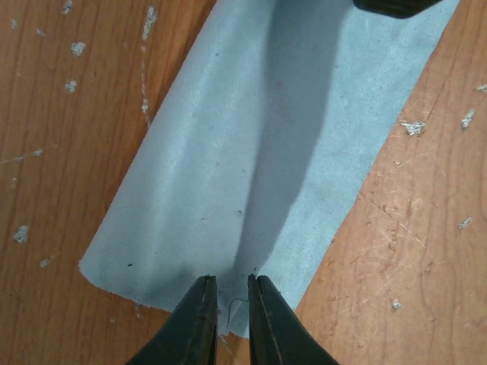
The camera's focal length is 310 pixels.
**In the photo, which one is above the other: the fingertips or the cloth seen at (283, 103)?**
the cloth seen at (283, 103)

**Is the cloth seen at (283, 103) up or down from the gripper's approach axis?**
up

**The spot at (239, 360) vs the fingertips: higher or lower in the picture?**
lower

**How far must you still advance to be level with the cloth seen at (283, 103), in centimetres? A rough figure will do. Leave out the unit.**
3

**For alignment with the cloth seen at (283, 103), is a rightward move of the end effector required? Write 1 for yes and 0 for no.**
1

